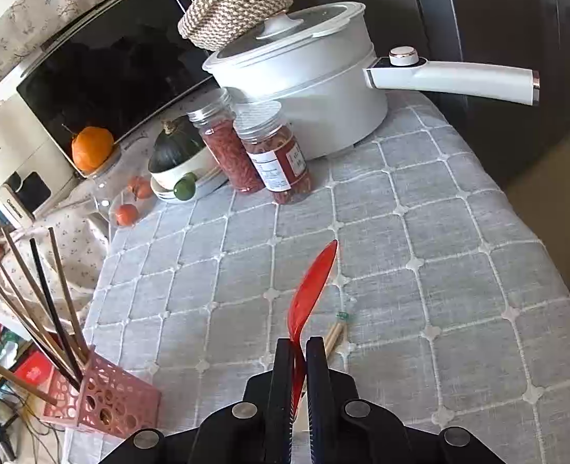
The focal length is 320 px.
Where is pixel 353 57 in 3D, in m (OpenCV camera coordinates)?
(0.078, -0.212, 0.338)

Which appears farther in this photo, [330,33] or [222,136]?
[222,136]

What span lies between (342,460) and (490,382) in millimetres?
193

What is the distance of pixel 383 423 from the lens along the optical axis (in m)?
0.062

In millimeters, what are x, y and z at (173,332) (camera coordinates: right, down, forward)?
(-129, 112, 338)

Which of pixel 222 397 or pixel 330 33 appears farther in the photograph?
pixel 330 33

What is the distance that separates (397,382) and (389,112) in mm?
389

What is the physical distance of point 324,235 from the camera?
34.4 centimetres

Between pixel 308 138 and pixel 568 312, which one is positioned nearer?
pixel 568 312

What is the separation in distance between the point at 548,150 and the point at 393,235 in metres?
0.726

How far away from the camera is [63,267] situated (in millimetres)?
612

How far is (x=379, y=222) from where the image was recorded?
325 mm

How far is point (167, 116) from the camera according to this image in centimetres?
58.7

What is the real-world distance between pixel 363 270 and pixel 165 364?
0.234 metres

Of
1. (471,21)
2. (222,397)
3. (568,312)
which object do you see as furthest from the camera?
(471,21)

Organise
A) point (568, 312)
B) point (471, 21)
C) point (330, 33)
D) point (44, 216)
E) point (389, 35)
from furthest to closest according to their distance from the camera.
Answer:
point (44, 216)
point (389, 35)
point (471, 21)
point (330, 33)
point (568, 312)

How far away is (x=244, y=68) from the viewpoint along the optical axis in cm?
33.3

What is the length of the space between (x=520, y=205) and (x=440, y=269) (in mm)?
521

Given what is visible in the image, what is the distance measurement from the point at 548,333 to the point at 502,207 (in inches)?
5.49

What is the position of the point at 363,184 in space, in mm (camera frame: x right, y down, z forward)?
(93, -58, 370)

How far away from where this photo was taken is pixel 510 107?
47.5cm

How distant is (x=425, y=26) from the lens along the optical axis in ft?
1.303

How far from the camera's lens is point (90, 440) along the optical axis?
0.899 ft
